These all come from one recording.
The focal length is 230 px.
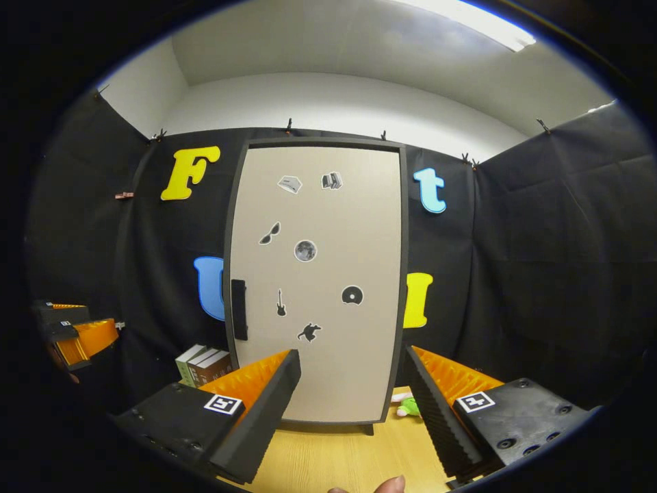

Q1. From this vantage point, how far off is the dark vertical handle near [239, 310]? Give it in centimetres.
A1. 42.6 centimetres

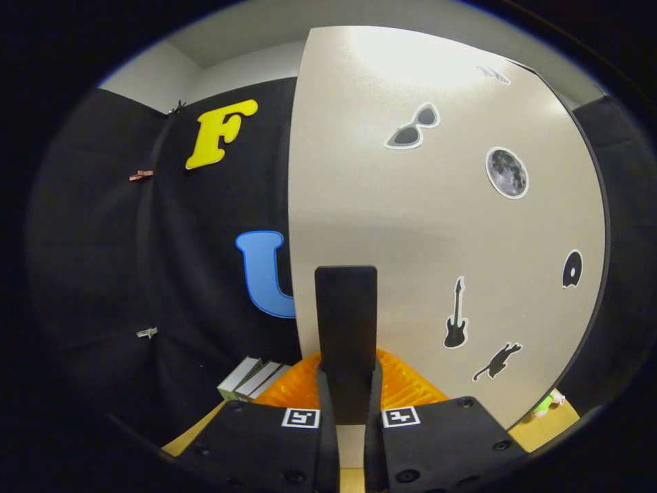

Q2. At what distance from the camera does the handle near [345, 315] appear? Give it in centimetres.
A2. 11.2 centimetres

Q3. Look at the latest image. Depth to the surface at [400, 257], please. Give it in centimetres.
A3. 14.9 centimetres

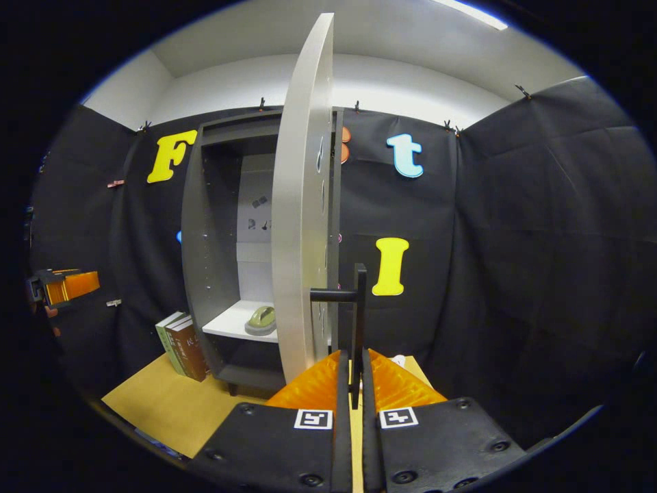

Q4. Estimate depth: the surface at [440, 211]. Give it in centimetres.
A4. 62.7 centimetres

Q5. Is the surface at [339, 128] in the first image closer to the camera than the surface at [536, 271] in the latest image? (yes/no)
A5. no

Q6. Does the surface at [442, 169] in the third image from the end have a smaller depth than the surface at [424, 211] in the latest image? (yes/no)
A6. no

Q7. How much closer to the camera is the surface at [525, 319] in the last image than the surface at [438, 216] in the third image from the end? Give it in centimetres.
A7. 58.9 centimetres

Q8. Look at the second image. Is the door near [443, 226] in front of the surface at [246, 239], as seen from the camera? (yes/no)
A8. yes

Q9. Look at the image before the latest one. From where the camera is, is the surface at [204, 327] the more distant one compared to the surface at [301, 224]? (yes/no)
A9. yes

